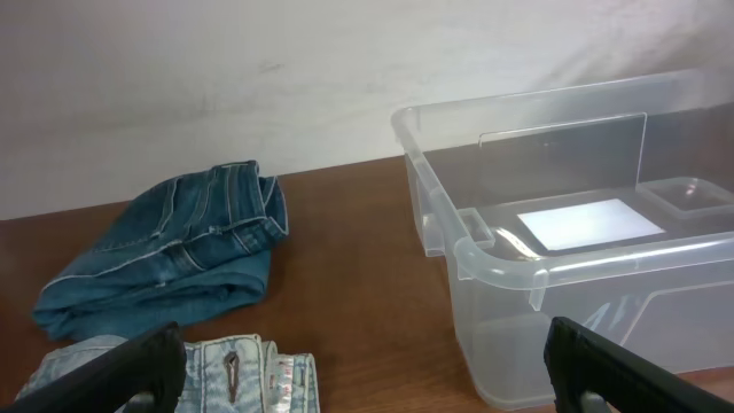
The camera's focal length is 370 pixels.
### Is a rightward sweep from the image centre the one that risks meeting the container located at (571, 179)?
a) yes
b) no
a

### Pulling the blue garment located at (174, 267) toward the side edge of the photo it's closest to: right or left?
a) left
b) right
a

